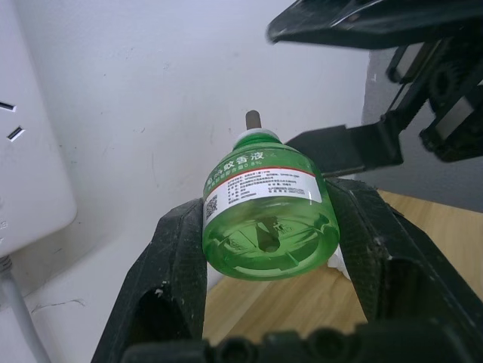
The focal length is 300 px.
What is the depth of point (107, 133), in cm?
20.9
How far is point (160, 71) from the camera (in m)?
0.231
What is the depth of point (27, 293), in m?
0.183
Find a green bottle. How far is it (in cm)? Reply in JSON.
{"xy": [270, 228], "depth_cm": 8.3}
